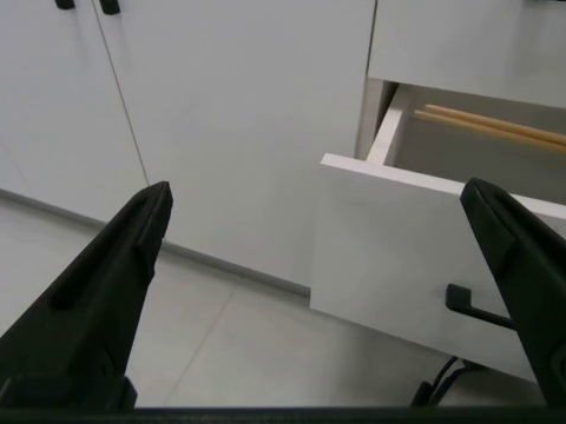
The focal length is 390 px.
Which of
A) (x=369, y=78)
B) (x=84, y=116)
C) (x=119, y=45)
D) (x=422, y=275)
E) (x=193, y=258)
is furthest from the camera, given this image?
(x=193, y=258)

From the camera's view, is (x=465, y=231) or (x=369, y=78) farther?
(x=369, y=78)

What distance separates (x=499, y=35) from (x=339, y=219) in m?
0.251

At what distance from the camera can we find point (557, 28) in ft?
1.197

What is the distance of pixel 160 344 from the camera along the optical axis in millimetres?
769

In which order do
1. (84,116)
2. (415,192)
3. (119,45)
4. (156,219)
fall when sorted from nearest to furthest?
1. (156,219)
2. (415,192)
3. (119,45)
4. (84,116)

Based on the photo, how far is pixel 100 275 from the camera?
89 millimetres

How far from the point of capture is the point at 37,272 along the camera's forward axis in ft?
2.918

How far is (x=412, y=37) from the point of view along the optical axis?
0.417 metres

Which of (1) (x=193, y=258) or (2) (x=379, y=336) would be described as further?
(1) (x=193, y=258)

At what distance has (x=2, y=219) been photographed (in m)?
0.997

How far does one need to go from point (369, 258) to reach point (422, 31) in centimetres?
25.0

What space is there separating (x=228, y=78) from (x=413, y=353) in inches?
24.00

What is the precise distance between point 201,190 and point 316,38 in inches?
13.38

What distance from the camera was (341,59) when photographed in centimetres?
45.9

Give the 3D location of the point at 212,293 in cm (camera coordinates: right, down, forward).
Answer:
(-15.3, 18.0, 84.5)

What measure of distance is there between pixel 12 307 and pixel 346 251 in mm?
796

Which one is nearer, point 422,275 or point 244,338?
point 422,275

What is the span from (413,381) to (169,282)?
548 millimetres

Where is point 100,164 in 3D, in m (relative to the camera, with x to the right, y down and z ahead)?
(-0.351, -0.092, 0.750)

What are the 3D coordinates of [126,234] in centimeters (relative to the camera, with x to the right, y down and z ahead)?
(-4.1, 0.6, 10.2)

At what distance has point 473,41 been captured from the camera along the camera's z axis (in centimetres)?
39.8

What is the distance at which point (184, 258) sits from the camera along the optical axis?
2.974 ft
